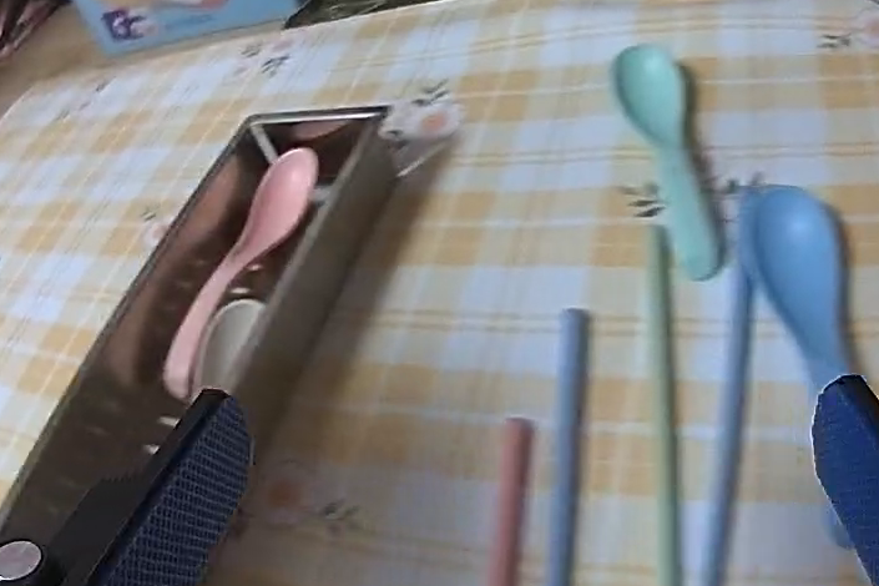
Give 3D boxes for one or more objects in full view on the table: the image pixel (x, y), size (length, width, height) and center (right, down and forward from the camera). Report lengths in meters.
- blue spoon: [791, 243], [0.087, 0.039, 0.021], [0.141, 0.001, 0.268] m

